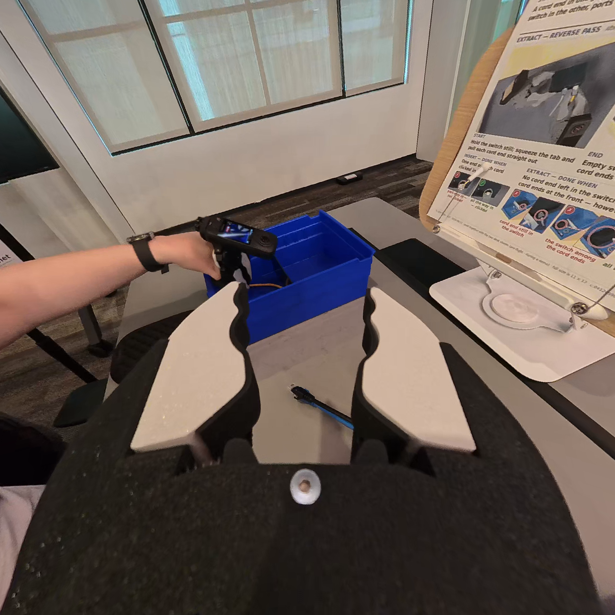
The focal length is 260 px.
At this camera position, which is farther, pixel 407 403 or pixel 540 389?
pixel 540 389

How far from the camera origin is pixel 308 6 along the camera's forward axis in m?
2.163

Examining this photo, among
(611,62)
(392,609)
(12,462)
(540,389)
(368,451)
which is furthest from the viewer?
(12,462)

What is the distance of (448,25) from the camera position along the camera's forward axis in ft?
7.702

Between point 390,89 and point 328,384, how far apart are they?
3.448 meters

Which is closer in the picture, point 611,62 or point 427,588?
point 427,588

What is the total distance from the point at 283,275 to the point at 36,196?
2.602 m

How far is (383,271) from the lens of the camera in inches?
21.68

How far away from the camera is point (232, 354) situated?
0.272 ft

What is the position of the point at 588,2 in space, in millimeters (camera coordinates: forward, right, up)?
(237, 259, 281)

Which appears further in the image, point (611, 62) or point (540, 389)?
point (540, 389)

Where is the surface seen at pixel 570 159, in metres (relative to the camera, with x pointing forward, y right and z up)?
(0.255, 0.260, 0.146)

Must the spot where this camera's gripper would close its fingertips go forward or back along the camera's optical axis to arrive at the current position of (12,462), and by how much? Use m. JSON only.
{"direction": "forward", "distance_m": 0.361}

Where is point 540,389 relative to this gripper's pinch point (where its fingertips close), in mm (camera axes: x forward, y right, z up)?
(190, 300, -116)

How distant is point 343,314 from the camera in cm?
48.2

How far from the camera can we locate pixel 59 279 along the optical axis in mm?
378

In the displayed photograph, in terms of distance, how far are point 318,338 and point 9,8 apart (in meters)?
2.948

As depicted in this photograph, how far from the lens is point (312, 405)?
1.161 ft

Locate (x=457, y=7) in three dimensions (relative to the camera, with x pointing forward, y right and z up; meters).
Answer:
(2.235, 1.303, 2.596)

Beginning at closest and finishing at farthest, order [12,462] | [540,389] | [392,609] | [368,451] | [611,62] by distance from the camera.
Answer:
[392,609] < [368,451] < [611,62] < [540,389] < [12,462]

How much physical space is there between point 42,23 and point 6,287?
2700mm

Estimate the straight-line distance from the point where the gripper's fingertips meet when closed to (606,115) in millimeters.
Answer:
326

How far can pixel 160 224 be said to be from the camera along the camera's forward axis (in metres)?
2.647

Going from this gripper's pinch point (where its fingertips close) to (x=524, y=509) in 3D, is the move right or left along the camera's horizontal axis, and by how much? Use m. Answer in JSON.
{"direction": "right", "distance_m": 0.042}

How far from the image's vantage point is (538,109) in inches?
10.80

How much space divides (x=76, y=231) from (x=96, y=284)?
2.531 metres

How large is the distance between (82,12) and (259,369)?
2910mm
